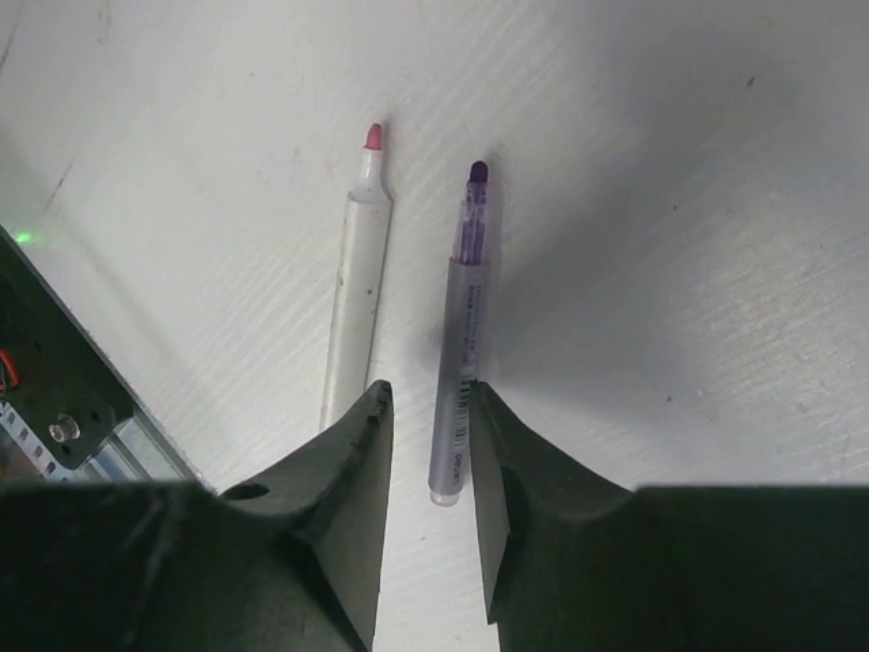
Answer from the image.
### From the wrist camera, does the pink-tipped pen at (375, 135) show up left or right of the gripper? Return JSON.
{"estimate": "left"}

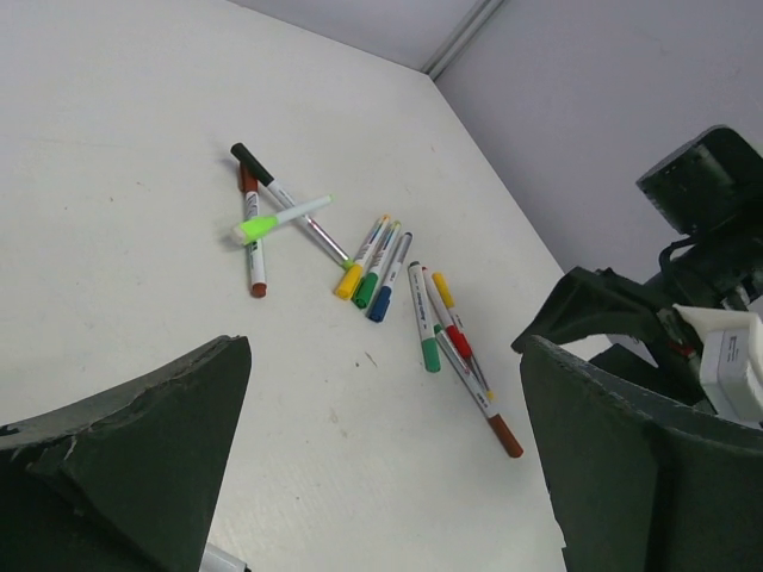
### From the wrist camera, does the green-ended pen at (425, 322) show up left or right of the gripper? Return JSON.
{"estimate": "right"}

